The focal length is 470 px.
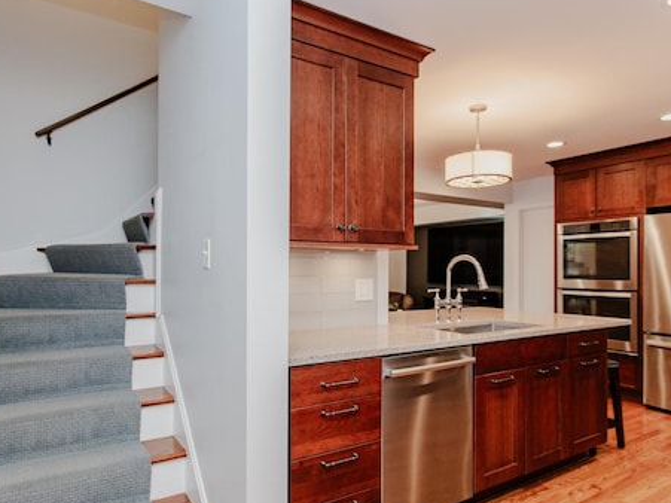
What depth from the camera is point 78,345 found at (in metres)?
2.37

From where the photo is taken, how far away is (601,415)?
309 cm

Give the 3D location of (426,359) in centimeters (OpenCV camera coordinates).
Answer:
(41, 50, 215)

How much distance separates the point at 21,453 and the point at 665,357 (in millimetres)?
4854

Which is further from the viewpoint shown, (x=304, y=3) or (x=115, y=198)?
(x=115, y=198)

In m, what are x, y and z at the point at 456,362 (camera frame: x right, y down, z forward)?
(0.57, 0.53, 2.22)

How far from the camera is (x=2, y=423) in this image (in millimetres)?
1816

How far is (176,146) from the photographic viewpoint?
2.43 m

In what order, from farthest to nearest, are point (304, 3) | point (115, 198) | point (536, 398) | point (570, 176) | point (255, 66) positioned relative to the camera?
point (570, 176) → point (115, 198) → point (536, 398) → point (304, 3) → point (255, 66)

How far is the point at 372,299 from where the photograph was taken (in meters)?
2.85

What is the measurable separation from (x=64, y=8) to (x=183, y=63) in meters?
1.81

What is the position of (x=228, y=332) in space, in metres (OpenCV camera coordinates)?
(-0.40, 0.30, 1.71)

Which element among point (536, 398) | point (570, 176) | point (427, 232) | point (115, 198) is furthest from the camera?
point (427, 232)

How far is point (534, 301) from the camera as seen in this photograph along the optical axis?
6094mm

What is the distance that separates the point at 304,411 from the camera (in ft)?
5.77

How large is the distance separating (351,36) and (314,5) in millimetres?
249

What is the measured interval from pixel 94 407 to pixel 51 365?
319mm

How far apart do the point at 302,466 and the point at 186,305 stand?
916 millimetres

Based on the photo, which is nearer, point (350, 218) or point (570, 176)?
point (350, 218)

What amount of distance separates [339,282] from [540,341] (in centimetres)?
119

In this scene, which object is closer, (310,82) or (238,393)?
(238,393)

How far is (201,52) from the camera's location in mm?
2065

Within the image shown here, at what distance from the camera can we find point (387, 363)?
202 cm
